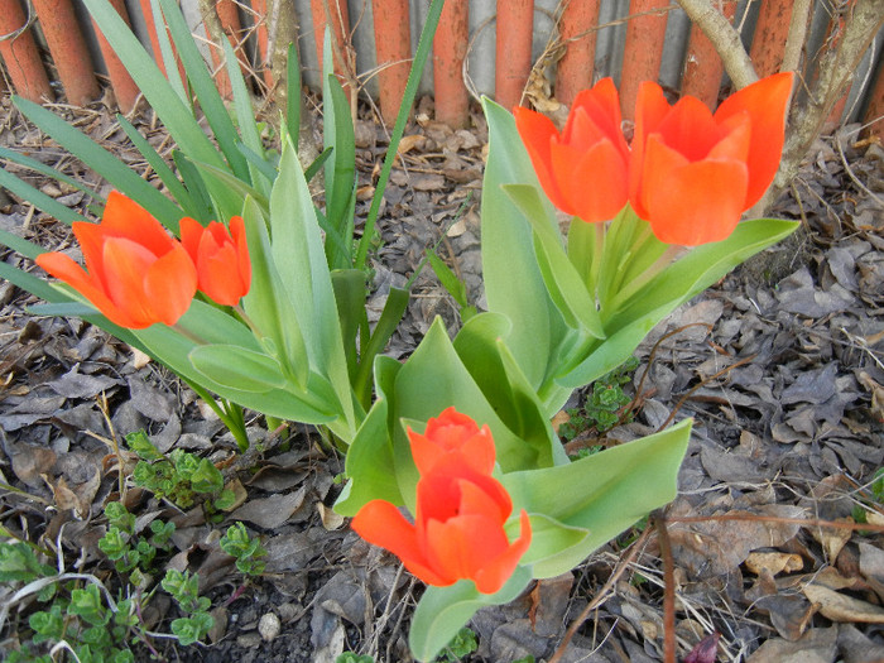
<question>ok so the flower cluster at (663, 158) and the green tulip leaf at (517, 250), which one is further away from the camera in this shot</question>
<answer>green tulip leaf</answer>
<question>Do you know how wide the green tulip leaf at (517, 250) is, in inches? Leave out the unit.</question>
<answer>1.5</answer>
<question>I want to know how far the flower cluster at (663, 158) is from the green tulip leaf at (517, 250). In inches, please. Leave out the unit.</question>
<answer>5.7</answer>
